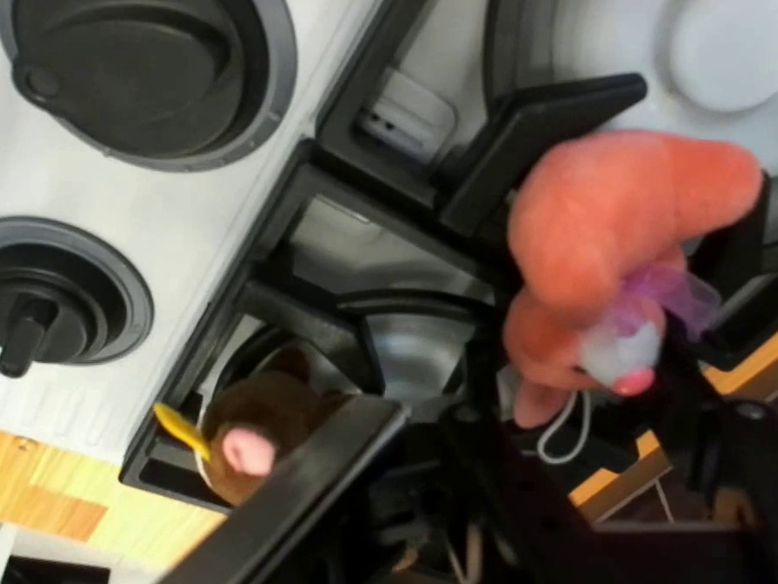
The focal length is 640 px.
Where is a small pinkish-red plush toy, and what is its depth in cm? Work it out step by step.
Position in the image: (628, 192)
Edges: (626, 395), (638, 131)
Apparent size = √((638 - 626)² + (395 - 131)²) = 264 px
True size ≈ 5.6 cm
Distance from the camera = focal length · true size / apparent size = 640 · 5.6 / 264 = 13.6 cm
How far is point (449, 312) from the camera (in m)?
0.166
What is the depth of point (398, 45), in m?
0.130
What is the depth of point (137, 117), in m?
0.129
